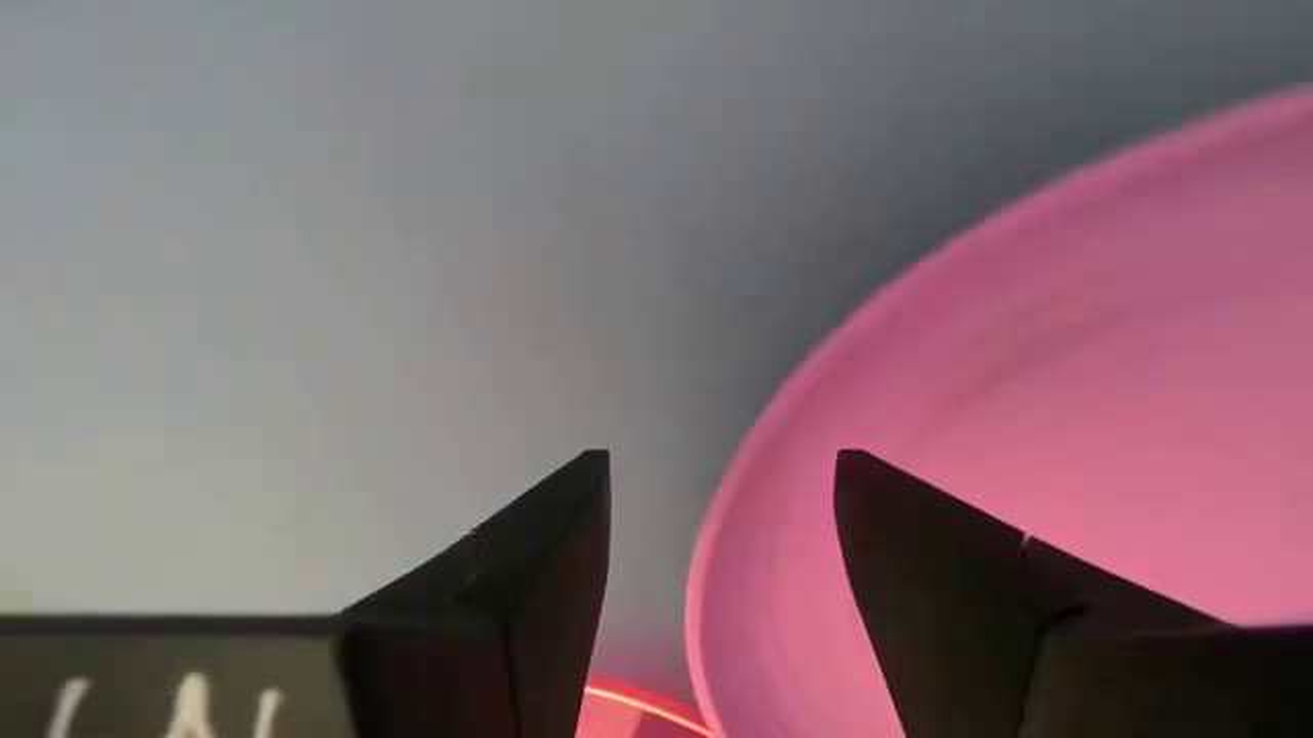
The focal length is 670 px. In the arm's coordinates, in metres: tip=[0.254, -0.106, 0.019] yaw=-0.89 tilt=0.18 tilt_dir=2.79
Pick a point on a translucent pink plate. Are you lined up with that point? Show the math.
Translucent pink plate: at (1069, 372)
Where the gripper would land: (732, 426)
Offset right in the image ≈ 0.056 m
Offset up in the image ≈ 0.018 m
Image right, in the arm's axes = (cos(yaw), sin(yaw)) = (cos(-0.89), sin(-0.89)) = (0.629, -0.777)
Image up, in the arm's axes = (-sin(yaw), cos(yaw)) = (0.777, 0.629)
Move = offset right × image right + offset up × image up = 0.056 × (0.629, -0.777) + 0.018 × (0.777, 0.629) = (0.049, -0.032) m
New position = tip + move = (0.254, -0.106) + (0.049, -0.032) = (0.303, -0.138) m
Distance to move = √(0.049² + (-0.032)²) = 0.059 m
Lined up (within 0.02 m)? 0.059 ≥ 0.02, so no
